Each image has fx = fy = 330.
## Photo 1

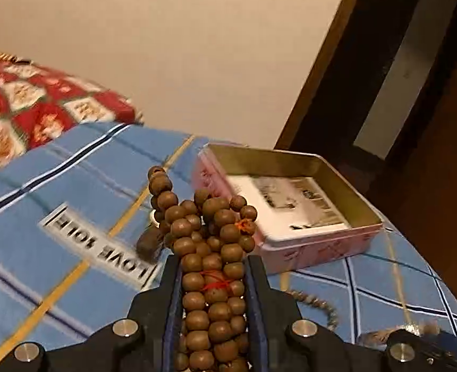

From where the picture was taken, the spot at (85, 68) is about 1.39 metres away.
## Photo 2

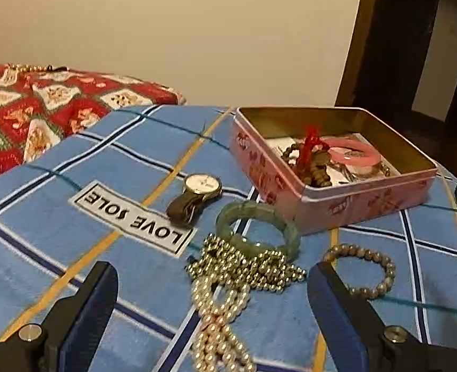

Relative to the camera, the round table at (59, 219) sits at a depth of 0.22 metres.
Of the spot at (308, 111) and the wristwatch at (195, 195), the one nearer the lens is the wristwatch at (195, 195).
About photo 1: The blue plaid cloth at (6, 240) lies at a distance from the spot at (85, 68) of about 1.44 metres.
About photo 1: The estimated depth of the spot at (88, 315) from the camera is 0.19 metres.
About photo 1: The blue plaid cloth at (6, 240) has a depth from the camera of 0.19 metres.
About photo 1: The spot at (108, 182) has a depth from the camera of 0.31 metres.
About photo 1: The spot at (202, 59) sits 1.36 metres from the camera.
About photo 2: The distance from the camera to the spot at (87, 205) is 0.24 metres.
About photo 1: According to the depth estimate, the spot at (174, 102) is 1.46 metres from the camera.
